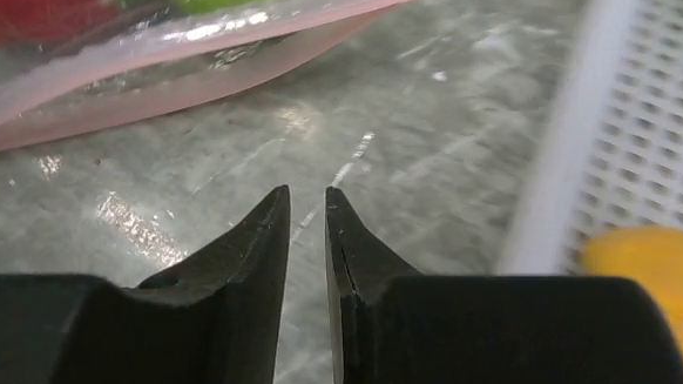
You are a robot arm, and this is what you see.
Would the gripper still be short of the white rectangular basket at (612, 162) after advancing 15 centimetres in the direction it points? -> no
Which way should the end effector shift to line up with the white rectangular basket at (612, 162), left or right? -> Pretty sure it's right.
